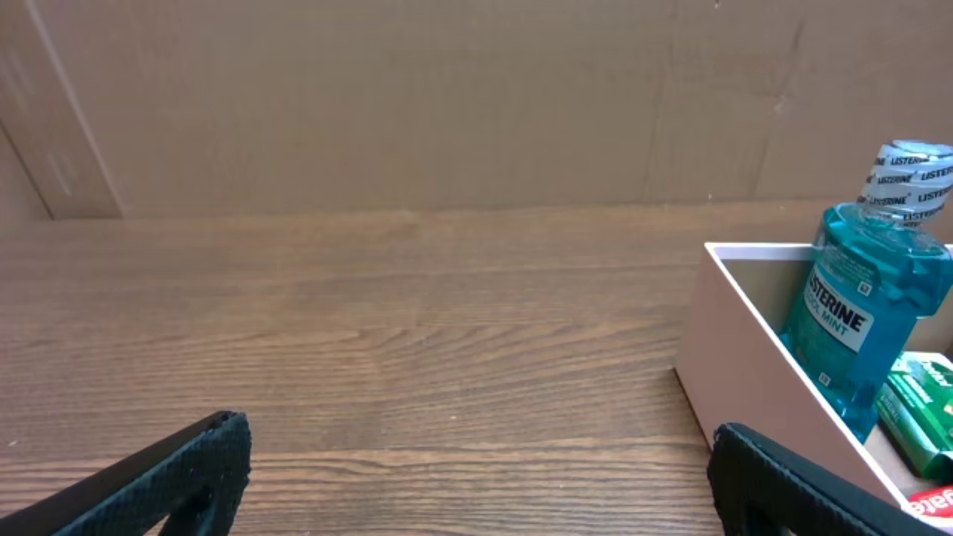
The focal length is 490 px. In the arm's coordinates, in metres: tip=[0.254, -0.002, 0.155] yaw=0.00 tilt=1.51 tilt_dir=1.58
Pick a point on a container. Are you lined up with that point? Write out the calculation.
Container: at (740, 365)
Where the gripper would land if lowered straight down: below the image
Gap right in the image ≈ 0.137 m
Gap up in the image ≈ 0.130 m
Image right, in the arm's axes = (cos(yaw), sin(yaw)) = (cos(0.00), sin(0.00)) = (1.000, 0.000)
Image up, in the arm's axes = (-sin(yaw), cos(yaw)) = (0.000, 1.000)
Move = gap right × image right + gap up × image up = 0.137 × (1.000, 0.000) + 0.130 × (0.000, 1.000) = (0.137, 0.130) m
Goal = tip + move = (0.254, -0.002) + (0.137, 0.130) = (0.391, 0.128) m
Length of the move = √(0.137² + 0.130²) = 0.189 m
Lined up (within 0.02 m)? 0.189 ≥ 0.02, so no
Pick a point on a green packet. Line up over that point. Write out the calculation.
Green packet: at (922, 402)
Where the gripper would land if lowered straight down: below the image
Gap right in the image ≈ 0.260 m
Gap up in the image ≈ 0.142 m
Image right, in the arm's axes = (cos(yaw), sin(yaw)) = (cos(0.00), sin(0.00)) = (1.000, 0.000)
Image up, in the arm's axes = (-sin(yaw), cos(yaw)) = (0.000, 1.000)
Move = gap right × image right + gap up × image up = 0.260 × (1.000, 0.000) + 0.142 × (0.000, 1.000) = (0.260, 0.142) m
Goal = tip + move = (0.254, -0.002) + (0.260, 0.142) = (0.514, 0.140) m
Length of the move = √(0.260² + 0.142²) = 0.296 m
Lined up before moving (within 0.02 m)? 0.296 ≥ 0.02, so no
